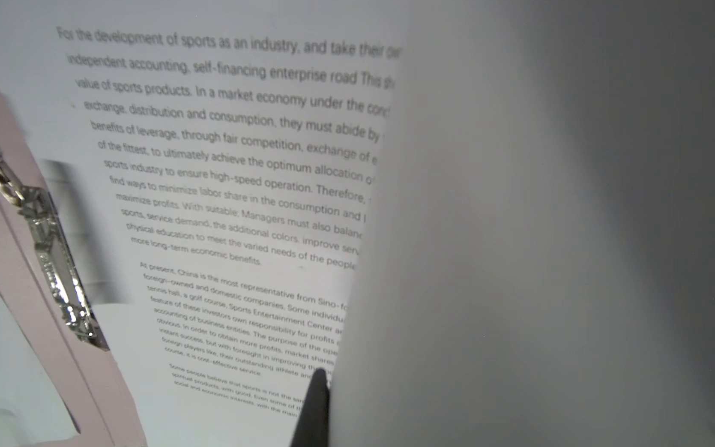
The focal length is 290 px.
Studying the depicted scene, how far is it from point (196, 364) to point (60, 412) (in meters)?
0.130

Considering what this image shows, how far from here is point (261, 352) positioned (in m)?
0.133

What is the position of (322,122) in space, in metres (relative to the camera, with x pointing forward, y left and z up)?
(0.084, 0.011, 0.028)

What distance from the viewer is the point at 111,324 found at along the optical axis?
0.140m

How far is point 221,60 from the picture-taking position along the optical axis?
82 millimetres

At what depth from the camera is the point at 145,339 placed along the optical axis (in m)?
0.142

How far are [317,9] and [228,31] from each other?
2.6 centimetres

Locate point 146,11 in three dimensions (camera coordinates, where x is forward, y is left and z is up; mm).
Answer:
(78, 62, 58)

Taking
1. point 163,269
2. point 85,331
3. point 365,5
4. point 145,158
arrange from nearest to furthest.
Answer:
point 365,5 → point 145,158 → point 163,269 → point 85,331

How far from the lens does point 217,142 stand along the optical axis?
9.0cm

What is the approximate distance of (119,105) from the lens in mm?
88

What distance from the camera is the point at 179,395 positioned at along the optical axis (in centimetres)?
16.0

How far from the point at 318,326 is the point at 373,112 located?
0.267ft

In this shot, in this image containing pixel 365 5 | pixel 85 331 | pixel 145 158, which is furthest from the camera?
pixel 85 331

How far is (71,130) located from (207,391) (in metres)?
0.134

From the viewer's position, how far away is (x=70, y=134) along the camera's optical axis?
0.096 metres

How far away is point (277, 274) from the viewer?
0.364 ft

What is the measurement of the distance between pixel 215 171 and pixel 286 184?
26mm

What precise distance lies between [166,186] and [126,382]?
0.139 metres

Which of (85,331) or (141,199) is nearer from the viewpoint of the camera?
(141,199)

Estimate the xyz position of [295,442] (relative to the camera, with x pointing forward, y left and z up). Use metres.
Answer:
(0.064, 0.014, -0.046)

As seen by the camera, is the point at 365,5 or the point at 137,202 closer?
the point at 365,5

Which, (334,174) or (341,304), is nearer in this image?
(334,174)
